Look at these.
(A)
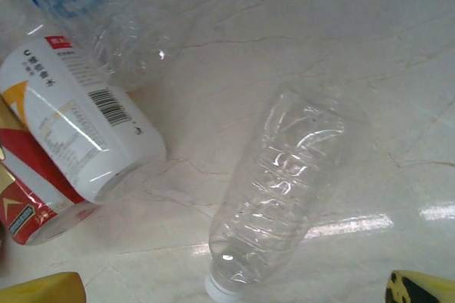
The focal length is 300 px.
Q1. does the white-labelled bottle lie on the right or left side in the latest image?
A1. Left.

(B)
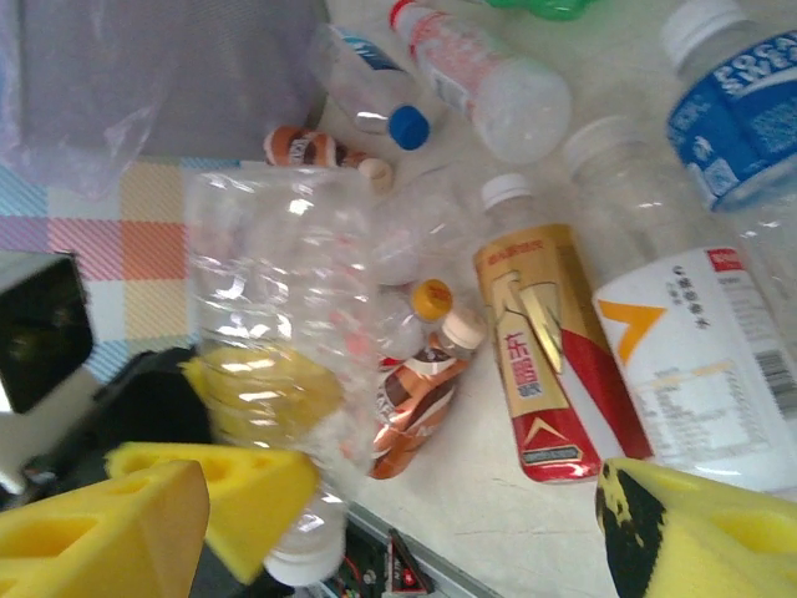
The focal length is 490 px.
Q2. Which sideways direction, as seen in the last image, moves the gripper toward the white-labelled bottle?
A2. Right.

